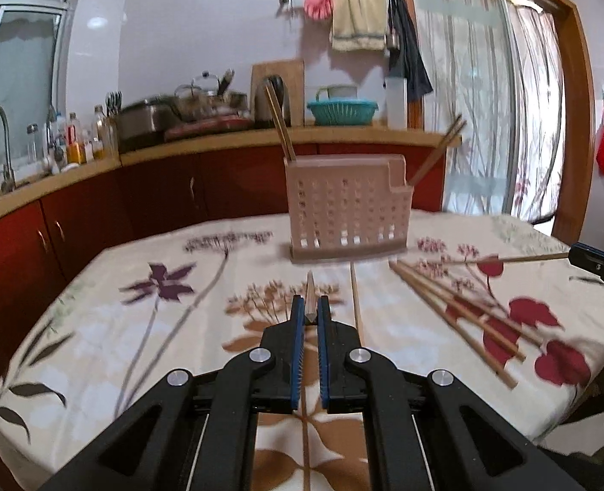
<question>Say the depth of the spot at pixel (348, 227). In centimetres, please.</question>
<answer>About 36.1 cm</answer>
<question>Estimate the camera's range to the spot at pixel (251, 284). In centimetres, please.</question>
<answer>About 34.1 cm</answer>
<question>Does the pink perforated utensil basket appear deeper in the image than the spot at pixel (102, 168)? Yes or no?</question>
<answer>No</answer>
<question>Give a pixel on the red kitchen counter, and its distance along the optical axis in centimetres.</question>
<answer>(97, 203), 67.7 cm</answer>
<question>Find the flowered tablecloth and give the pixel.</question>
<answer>(149, 305)</answer>
